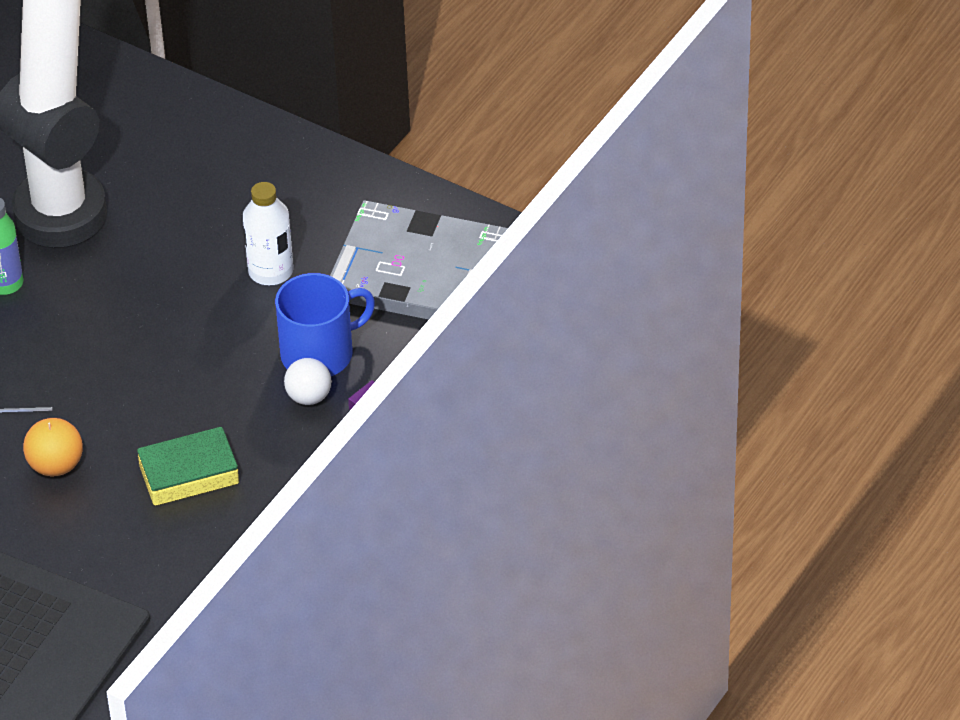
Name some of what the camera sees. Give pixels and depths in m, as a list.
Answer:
- bottle (267, 236): 4.770 m
- book (410, 257): 4.830 m

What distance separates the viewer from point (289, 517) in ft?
12.745

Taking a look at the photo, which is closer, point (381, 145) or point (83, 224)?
point (83, 224)

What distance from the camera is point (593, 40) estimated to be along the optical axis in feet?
20.601

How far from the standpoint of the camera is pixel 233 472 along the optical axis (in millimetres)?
4595

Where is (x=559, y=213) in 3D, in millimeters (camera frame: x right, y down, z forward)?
(86, -158, 4186)

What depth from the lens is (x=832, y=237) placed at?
19.568ft

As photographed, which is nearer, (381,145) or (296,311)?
(296,311)

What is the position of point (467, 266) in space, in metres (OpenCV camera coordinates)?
(-0.016, -0.116, 4.816)

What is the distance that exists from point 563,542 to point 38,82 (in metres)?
0.854

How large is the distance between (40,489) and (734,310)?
882 mm

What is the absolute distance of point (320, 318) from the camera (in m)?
4.769

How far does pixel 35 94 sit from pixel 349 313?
1.542ft

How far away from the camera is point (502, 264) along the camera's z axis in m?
4.104

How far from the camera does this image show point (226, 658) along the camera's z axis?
152.96 inches

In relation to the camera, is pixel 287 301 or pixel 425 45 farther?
pixel 425 45

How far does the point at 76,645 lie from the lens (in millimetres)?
4439

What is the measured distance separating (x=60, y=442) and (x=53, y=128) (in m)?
0.411
